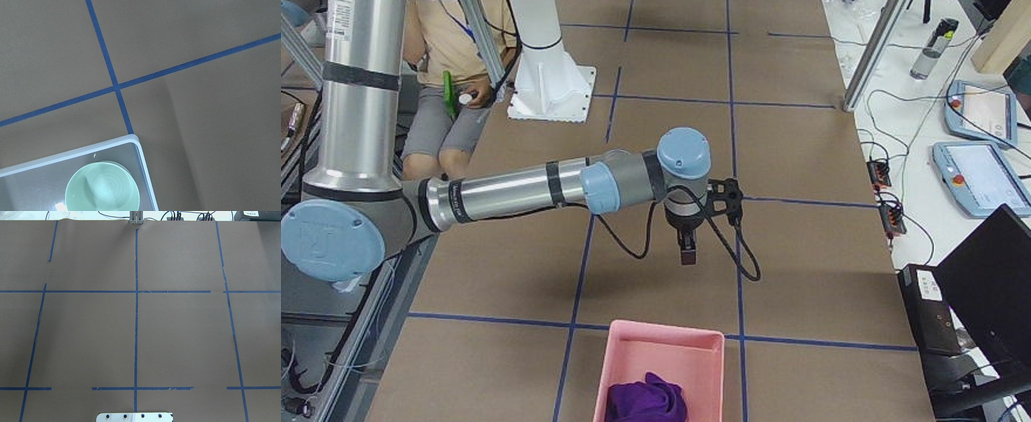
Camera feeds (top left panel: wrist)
Estimate how far from the lens the bowl at column 103, row 189 is. Report lengths in cm. Round it.
Answer:
37
Not the pixel distance, the real one: how far is the point at column 50, row 171 from the bowl at column 103, row 189? Report lengths in cm. Round it.
Answer:
10
What's the camera's distance to the point at column 154, row 17? Report lengths in cm. Round it.
Answer:
36
Compute the depth of the point at column 114, row 172 in camera coordinates. Report lengths in cm. Round it.
Answer:
37
